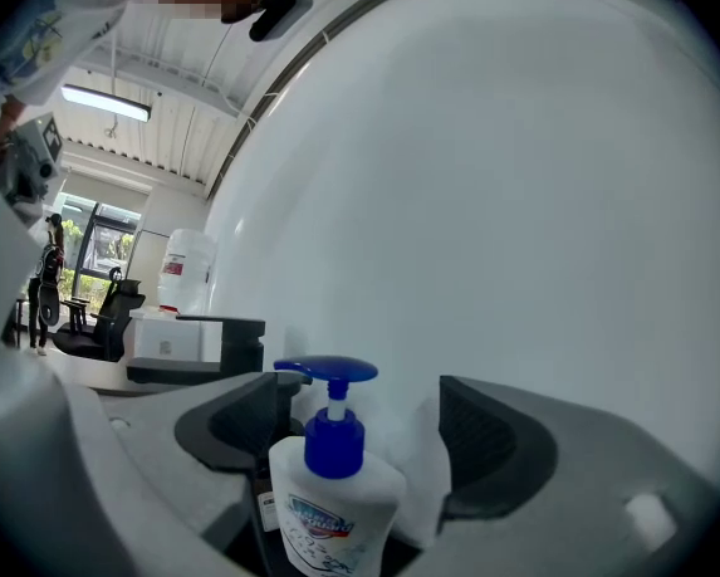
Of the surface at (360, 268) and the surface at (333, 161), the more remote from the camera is the surface at (333, 161).
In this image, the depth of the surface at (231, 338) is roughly 178 mm.
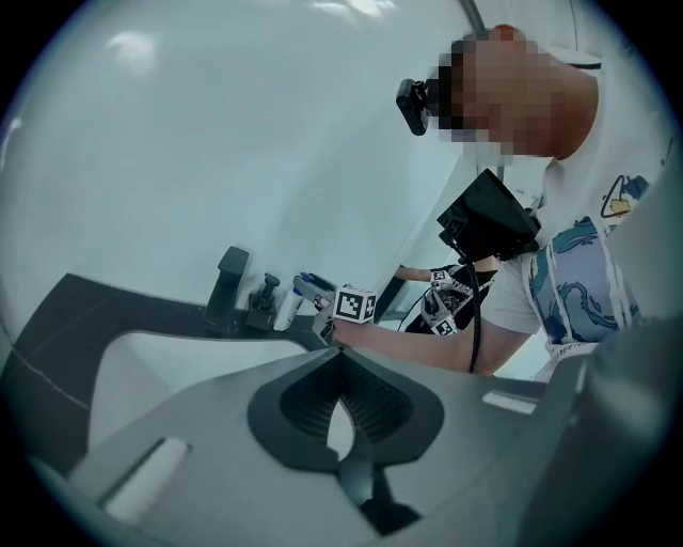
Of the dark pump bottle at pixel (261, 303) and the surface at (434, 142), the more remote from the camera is the surface at (434, 142).
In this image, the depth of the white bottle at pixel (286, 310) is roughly 389 mm.
